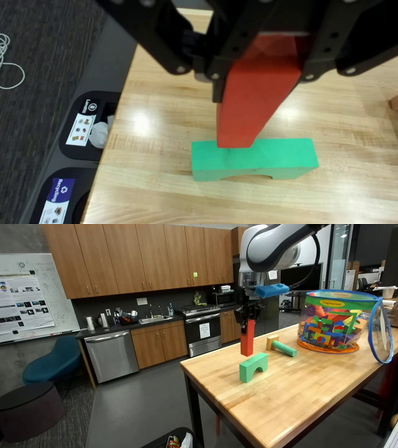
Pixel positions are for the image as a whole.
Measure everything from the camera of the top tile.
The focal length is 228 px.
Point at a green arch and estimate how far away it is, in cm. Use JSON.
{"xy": [267, 154], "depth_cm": 24.2}
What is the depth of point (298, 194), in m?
0.279
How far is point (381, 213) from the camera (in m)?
0.270
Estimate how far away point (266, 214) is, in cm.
26.9
